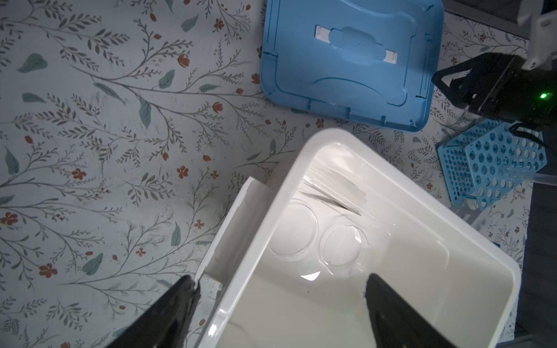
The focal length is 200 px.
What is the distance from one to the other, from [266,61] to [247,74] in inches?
1.42

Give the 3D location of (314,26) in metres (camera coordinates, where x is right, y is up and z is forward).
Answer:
(0.061, 0.229, 0.325)

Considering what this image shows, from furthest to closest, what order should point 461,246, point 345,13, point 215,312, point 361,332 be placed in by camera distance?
1. point 361,332
2. point 345,13
3. point 461,246
4. point 215,312

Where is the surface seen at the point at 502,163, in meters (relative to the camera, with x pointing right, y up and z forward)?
(0.436, 0.019, 0.380)

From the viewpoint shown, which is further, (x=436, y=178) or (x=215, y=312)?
(x=436, y=178)

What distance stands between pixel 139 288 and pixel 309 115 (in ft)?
1.203

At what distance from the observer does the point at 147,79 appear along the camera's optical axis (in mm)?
276

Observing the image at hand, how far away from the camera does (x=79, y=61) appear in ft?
0.841

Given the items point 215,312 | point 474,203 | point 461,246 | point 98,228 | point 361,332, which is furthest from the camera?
point 474,203

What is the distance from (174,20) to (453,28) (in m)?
0.527

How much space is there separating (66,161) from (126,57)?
0.498 feet

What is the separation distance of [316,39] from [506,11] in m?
0.481

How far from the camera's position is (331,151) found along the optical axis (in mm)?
175

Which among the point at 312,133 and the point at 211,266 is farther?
the point at 312,133

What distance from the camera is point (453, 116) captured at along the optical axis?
41.6 cm

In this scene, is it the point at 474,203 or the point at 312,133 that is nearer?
the point at 312,133

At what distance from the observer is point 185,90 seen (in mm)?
289

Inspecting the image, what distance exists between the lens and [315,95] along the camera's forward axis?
13.13 inches

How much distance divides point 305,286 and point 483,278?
0.831 feet

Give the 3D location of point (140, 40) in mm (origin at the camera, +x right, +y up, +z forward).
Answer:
(-190, 171, 271)

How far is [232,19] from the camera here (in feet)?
0.977

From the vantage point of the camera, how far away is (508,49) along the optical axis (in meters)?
0.440

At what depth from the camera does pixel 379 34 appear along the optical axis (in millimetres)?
354
